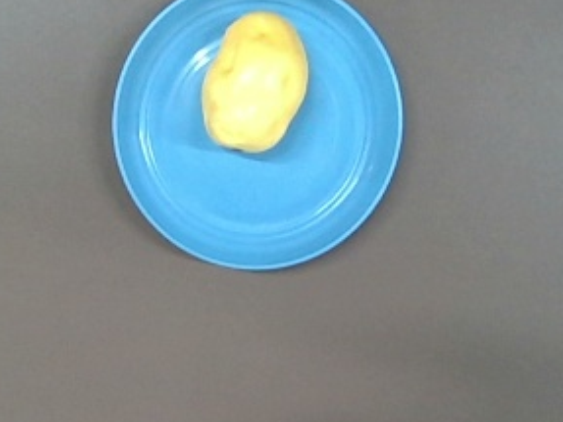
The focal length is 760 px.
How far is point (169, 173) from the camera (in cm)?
54.5
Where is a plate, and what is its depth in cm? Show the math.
Location: (265, 211)
Opposite edges: (154, 225), (361, 18)
Apparent span = √((361 − 154)² + (225 − 18)²) = 293 px
Actual span ≈ 20.0 cm
Distance from the camera = focal length × actual span ÷ apparent span = 760 × 20.0 ÷ 293 = 51.9 cm
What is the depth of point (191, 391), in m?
0.59
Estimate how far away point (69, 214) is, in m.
0.56
